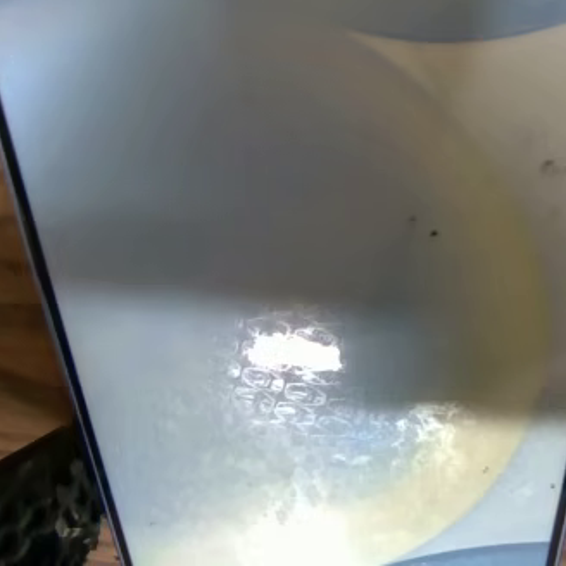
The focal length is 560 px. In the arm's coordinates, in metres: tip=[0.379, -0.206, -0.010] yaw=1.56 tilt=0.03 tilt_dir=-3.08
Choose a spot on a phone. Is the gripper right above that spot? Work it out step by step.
Phone: pixel (323, 128)
Where the gripper would land: (340, 454)
Error right in the picture ≈ -0.003 m
Error up in the picture ≈ 0.057 m
Picture right, in the arm's axes = (cos(yaw), sin(yaw)) = (cos(1.56), sin(1.56)) = (0.011, 1.000)
Picture up, in the arm's axes = (-sin(yaw), cos(yaw)) = (-1.000, 0.011)
Move = error right × picture right + error up × picture up = -0.003 × (0.011, 1.000) + 0.057 × (-1.000, 0.011) = (-0.057, -0.002) m
New position = tip + move = (0.379, -0.206) + (-0.057, -0.002) = (0.322, -0.208) m
Distance to move = √((-0.057)² + (-0.002)²) = 0.057 m
Lined up (within 0.02 m)? 0.057 ≥ 0.02, so no
